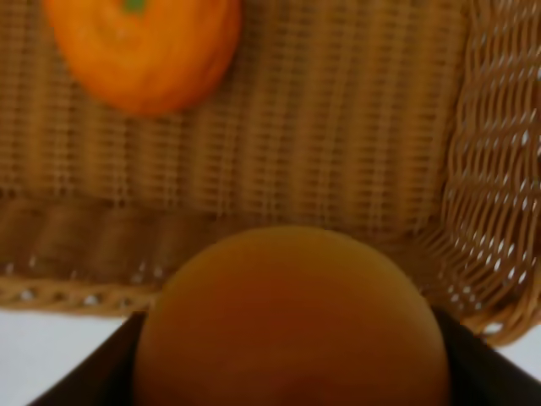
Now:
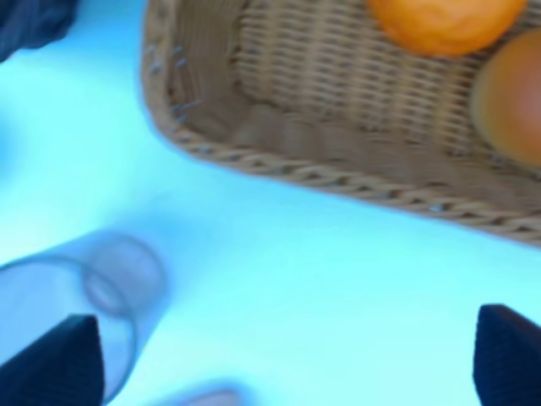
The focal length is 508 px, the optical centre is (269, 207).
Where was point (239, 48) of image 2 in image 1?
out of view
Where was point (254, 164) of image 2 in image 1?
out of view
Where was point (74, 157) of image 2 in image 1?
out of view
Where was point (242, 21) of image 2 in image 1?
out of view
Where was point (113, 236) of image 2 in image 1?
out of view
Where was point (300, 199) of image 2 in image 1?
hidden
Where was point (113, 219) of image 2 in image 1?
out of view
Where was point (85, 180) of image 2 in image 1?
out of view
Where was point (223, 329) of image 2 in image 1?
out of view
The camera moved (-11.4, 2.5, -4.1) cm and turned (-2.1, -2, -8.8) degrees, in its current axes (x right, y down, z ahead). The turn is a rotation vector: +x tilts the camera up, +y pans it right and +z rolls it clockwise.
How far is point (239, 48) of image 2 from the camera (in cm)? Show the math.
In image 1: out of view, so can't triangulate
Estimated depth ~ 27.4 cm
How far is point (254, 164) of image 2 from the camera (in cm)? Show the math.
In image 1: out of view, so can't triangulate
Estimated depth ~ 22.6 cm
